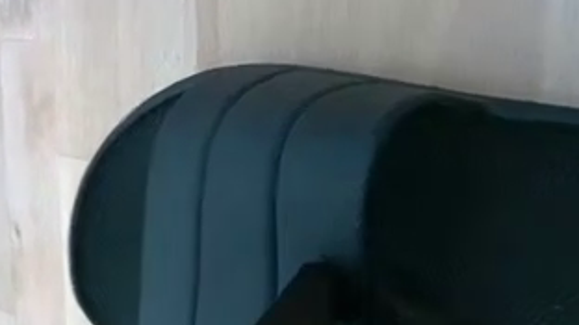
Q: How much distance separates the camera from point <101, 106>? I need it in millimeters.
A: About 287 mm from the camera.
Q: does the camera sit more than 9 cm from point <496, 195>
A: Yes.
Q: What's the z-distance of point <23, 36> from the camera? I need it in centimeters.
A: It's about 31.2 cm away.
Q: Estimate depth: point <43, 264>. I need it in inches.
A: The camera is 13.0 in from point <43, 264>.
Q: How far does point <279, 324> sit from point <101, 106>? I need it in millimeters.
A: That's roughly 230 mm.
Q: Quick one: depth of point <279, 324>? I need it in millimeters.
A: Maybe 80 mm.
